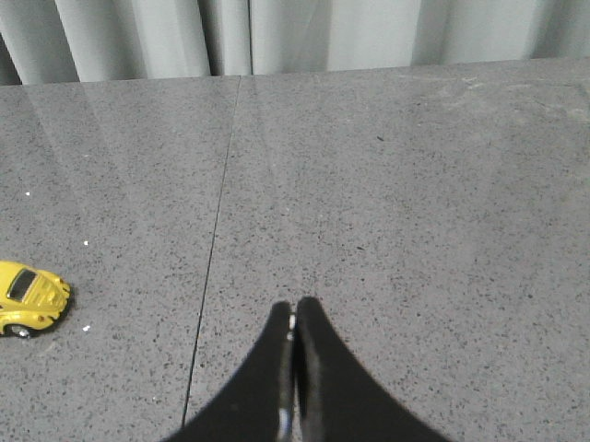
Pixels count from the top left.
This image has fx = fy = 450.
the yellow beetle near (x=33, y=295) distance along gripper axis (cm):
17.5
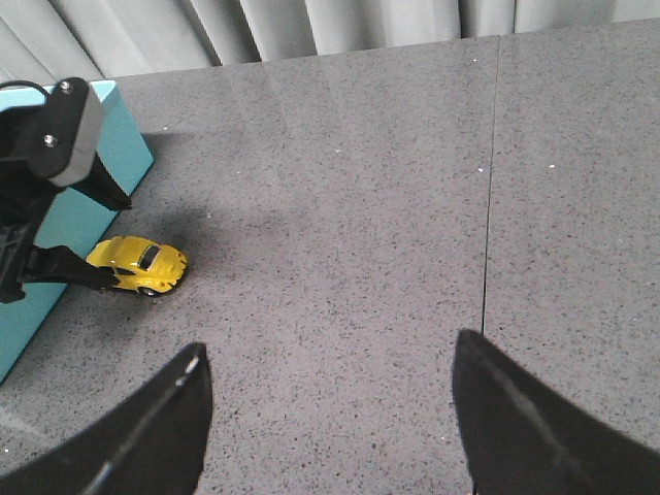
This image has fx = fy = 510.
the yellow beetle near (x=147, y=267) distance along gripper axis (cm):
30.4
